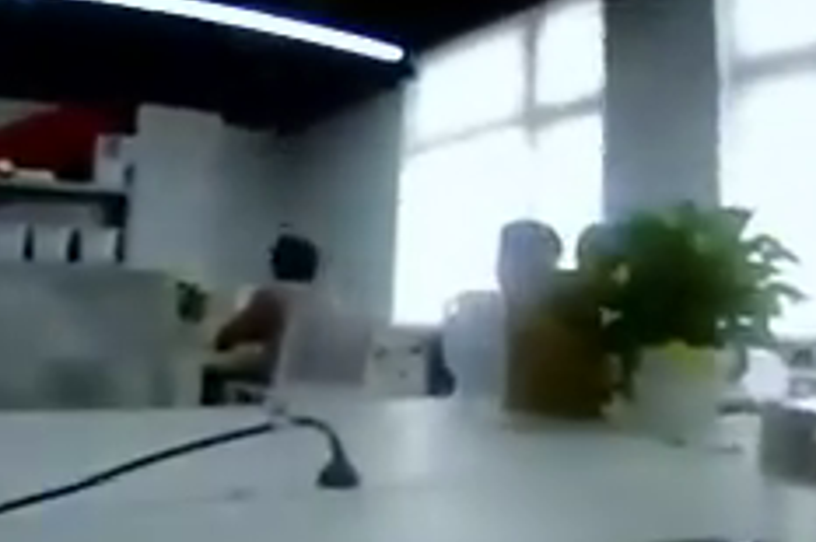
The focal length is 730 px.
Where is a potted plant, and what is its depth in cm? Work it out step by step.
Pixel: (681, 288)
Opposite edges: (616, 387), (737, 211)
Span in pixels = √((737 - 616)² + (387 - 211)²) = 214 px
Physical span ≈ 34.0 cm
Depth = focal length · physical span / span in pixels = 730 · 34.0 / 214 = 116.0 cm
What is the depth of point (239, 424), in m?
0.981
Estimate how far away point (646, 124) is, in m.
3.124
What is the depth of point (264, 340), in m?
2.916
